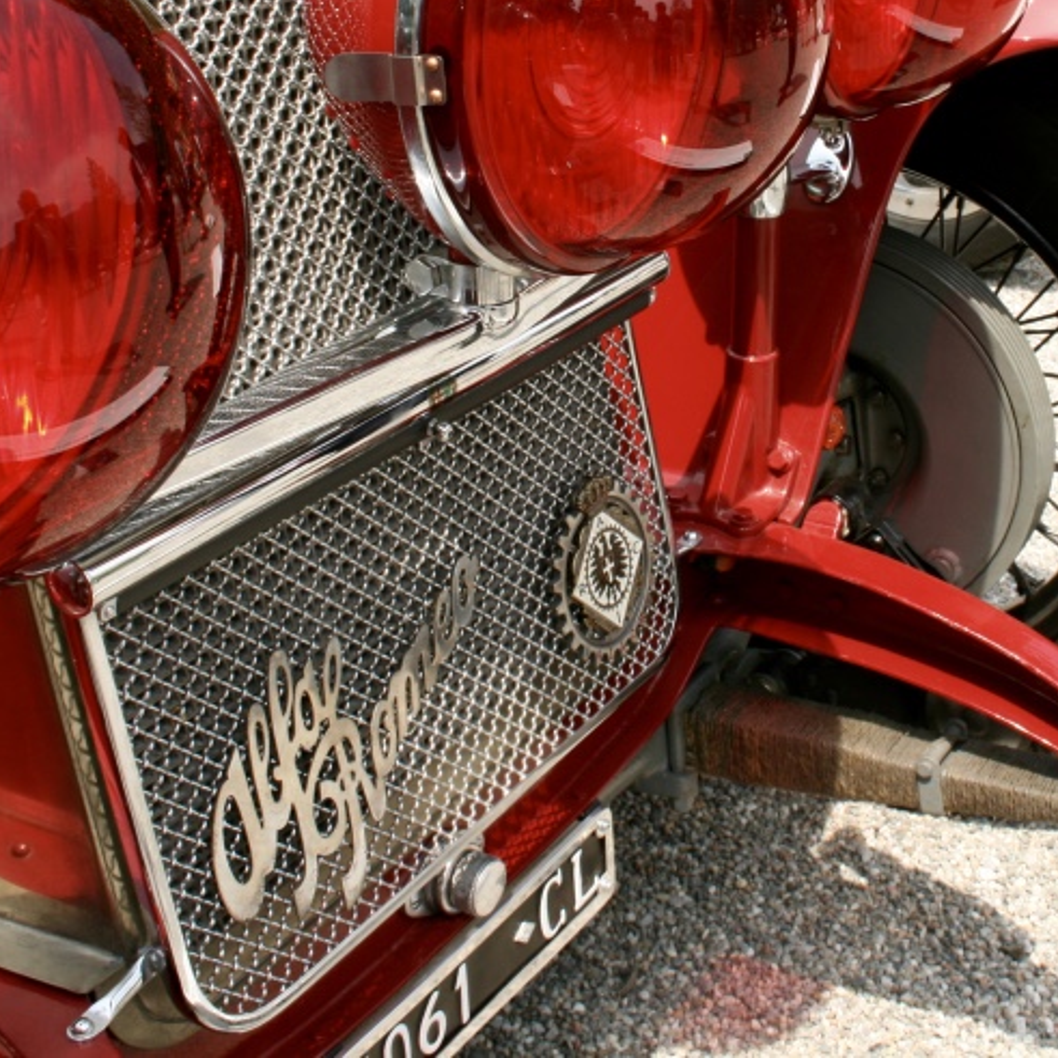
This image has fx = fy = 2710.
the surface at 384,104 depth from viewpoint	4.1 feet
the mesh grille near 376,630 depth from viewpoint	4.7 feet
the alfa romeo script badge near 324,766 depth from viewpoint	4.6 feet
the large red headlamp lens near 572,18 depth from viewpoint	4.1 feet
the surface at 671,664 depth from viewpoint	5.4 feet
